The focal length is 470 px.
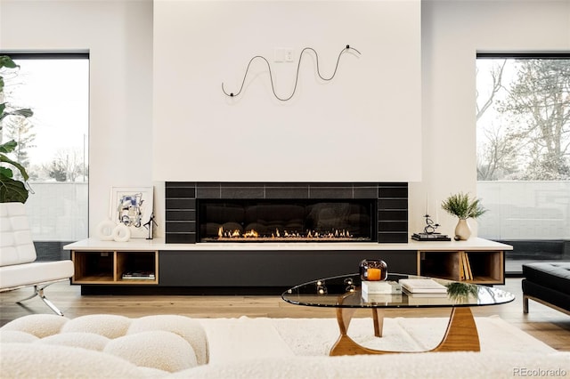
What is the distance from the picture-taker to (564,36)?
5.00 metres

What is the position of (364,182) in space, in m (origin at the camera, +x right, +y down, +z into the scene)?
(0.75, -0.06, 4.48)

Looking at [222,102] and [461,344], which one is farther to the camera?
[222,102]

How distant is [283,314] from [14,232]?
2.28 metres

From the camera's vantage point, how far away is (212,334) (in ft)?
10.3

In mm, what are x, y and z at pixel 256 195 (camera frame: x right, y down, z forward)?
(-265, 55, 4465)

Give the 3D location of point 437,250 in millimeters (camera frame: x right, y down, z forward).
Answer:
(1367, 546, 4234)

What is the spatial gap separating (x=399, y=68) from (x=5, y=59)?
3.67m

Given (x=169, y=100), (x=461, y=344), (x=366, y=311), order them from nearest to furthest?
(x=461, y=344)
(x=366, y=311)
(x=169, y=100)

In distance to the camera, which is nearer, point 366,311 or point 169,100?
point 366,311

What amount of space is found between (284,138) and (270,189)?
0.50 m

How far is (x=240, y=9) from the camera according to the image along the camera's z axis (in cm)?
442

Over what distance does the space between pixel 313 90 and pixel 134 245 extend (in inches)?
85.5

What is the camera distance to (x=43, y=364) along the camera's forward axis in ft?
2.10

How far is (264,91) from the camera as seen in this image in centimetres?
444

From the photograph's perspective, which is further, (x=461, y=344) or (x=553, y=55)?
(x=553, y=55)

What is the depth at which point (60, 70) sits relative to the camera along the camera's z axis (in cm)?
511

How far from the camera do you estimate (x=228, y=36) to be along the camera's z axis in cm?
443

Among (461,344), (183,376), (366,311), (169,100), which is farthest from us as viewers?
(169,100)

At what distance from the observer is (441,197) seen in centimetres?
493

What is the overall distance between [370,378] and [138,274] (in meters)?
4.01

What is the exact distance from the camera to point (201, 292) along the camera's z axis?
4305 mm

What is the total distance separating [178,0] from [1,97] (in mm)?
2316
